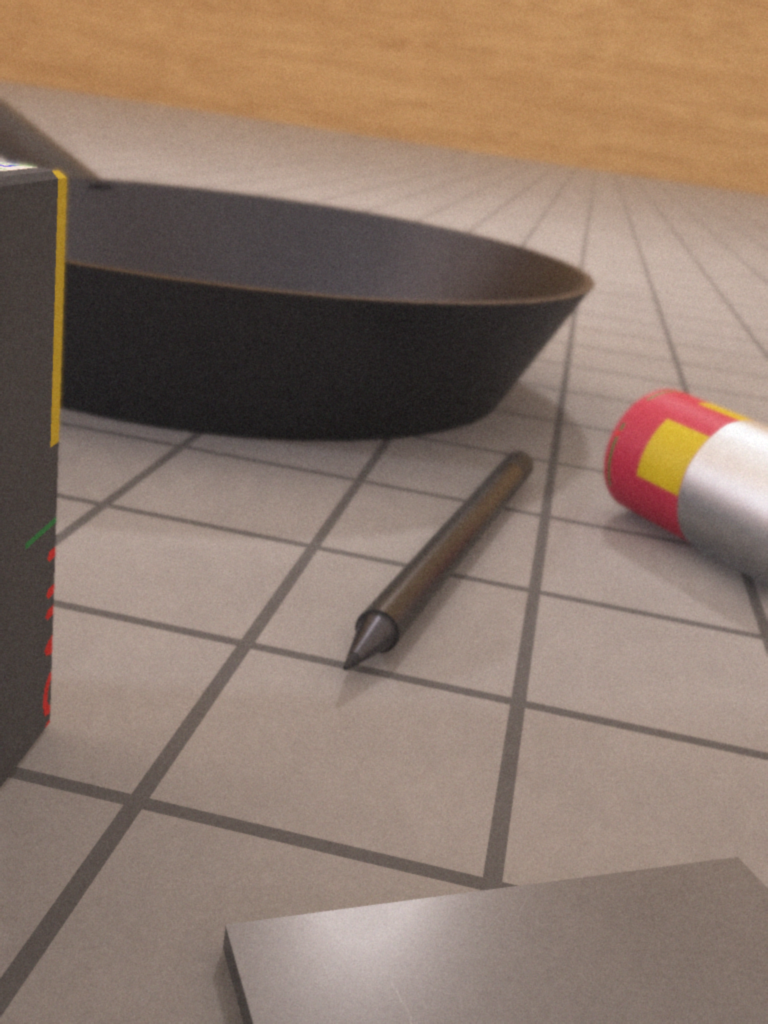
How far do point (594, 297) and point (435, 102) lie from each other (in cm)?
240.3

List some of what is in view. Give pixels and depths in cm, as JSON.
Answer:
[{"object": "pen", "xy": [435, 562], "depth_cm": 21.5}]

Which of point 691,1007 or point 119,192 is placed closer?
point 691,1007

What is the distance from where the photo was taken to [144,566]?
0.699 feet

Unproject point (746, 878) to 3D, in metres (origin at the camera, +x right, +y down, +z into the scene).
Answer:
(0.047, 0.048, 0.142)

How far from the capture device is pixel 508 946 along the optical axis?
4.88 inches

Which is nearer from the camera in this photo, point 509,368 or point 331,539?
point 331,539

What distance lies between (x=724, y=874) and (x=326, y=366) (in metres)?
0.175

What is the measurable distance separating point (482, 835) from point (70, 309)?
18.0 cm

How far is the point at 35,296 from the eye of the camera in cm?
12.7

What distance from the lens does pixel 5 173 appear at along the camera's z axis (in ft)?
0.389

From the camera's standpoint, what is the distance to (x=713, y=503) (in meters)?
0.244

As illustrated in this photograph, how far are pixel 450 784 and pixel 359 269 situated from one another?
0.343 metres

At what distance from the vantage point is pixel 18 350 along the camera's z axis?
0.125 m

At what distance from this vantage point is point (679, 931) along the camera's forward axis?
0.428 feet

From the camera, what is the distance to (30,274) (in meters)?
0.125

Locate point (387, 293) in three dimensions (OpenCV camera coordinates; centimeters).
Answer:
(0.1, -9.3, 46.1)

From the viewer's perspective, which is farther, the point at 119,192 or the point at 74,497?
the point at 119,192
